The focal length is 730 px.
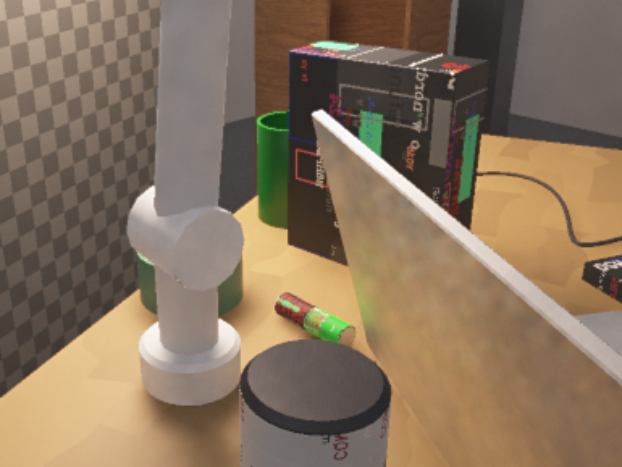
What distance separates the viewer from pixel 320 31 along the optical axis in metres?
2.015

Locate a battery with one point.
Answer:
[314,319]

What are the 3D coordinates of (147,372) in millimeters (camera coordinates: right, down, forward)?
(-116, 98, 510)

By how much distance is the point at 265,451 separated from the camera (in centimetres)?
35.2

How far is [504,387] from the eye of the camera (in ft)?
1.067

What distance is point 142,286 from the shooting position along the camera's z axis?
622 millimetres

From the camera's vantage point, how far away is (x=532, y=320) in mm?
274

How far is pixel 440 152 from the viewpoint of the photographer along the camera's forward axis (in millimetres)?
611

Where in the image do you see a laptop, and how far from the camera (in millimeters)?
(582,417), 265 millimeters

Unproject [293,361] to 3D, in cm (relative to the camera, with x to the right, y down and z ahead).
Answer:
(-1.0, 6.5, 38.0)

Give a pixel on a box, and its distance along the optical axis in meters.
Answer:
[388,117], 0.629 meters

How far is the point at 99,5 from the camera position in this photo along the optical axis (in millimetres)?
927

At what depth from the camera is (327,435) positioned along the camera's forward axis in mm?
338
